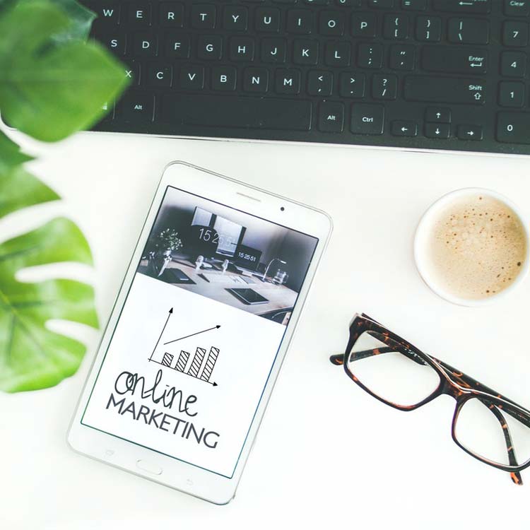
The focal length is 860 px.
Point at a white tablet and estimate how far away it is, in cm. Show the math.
Position in the image: (198, 332)
Edge pixels: (144, 476), (251, 188)
Apparent span = √((251 - 144)² + (476 - 188)²) = 307 px
True span ≈ 18.8 cm
Distance = focal length × true span / apparent span = 860 × 18.8 / 307 = 52.7 cm
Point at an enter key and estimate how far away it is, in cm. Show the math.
Position in the image: (454, 59)
Edge pixels: (421, 58), (487, 61)
Apparent span = √((487 - 421)² + (61 - 58)²) = 66 px
True span ≈ 3.9 cm
Distance = focal length × true span / apparent span = 860 × 3.9 / 66 = 50.8 cm
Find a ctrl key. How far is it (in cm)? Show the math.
Position in the image: (367, 119)
Edge pixels: (351, 118), (384, 120)
Apparent span = √((384 - 351)² + (120 - 118)²) = 33 px
True span ≈ 1.9 cm
Distance = focal length × true span / apparent span = 860 × 1.9 / 33 = 49.5 cm
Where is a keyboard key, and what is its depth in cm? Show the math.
Position in the image: (237, 112)
Edge pixels: (162, 108), (310, 115)
Apparent span = √((310 - 162)² + (115 - 108)²) = 148 px
True span ≈ 8.8 cm
Distance = focal length × true span / apparent span = 860 × 8.8 / 148 = 51.1 cm
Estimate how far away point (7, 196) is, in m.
0.365
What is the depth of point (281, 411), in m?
0.530
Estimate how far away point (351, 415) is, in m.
0.530
